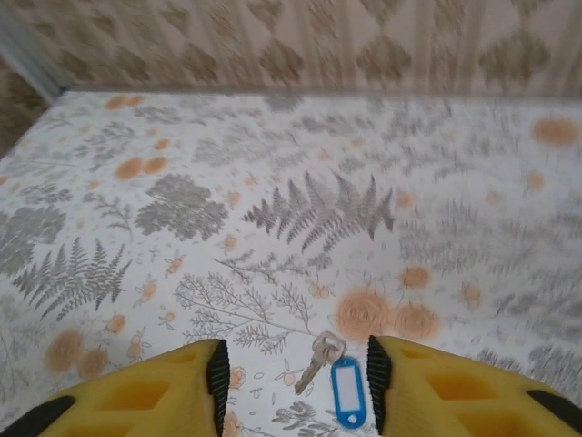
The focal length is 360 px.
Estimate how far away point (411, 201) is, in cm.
34.5
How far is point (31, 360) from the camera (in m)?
0.35
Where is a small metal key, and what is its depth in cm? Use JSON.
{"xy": [328, 348], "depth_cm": 28.7}
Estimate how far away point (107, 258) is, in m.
0.40
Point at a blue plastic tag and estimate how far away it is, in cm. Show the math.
Position in the image: (346, 375)
Edges: (334, 394), (363, 390)
Size in pixels = sqrt((363 - 334)^2 + (394 - 390)^2) = 29 px
Actual size: about 2.2 cm
Distance from the camera = focal length * actual size / size in pixels = 360 * 2.2 / 29 = 27.3 cm
